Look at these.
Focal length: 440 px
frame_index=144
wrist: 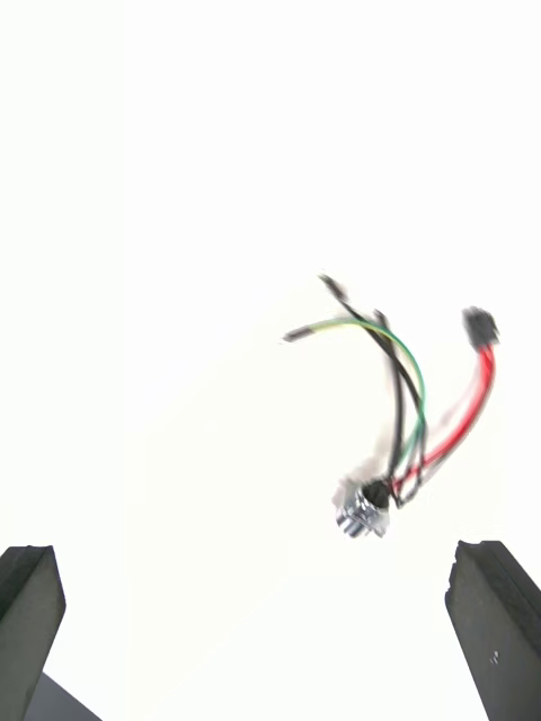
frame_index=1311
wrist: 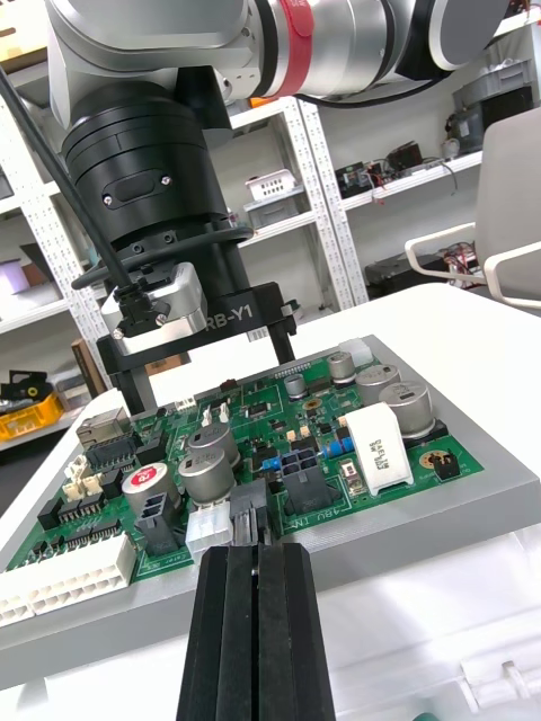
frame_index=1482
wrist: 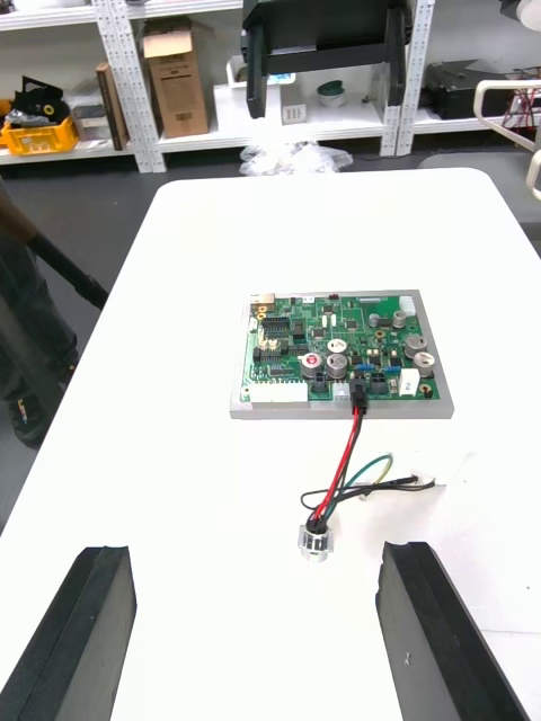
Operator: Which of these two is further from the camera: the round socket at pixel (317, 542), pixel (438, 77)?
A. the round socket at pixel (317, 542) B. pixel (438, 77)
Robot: B.
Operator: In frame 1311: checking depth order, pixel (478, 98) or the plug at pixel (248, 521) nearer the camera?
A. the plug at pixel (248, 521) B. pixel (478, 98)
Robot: A.
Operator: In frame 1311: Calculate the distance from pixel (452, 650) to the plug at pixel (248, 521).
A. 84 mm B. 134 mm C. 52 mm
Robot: A.
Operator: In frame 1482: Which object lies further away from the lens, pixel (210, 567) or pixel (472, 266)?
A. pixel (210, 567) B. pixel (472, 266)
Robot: B.
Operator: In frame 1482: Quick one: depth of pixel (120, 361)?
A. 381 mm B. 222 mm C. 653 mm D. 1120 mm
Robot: C.
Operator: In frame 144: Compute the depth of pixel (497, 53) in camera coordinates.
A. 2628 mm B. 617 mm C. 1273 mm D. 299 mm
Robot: D.
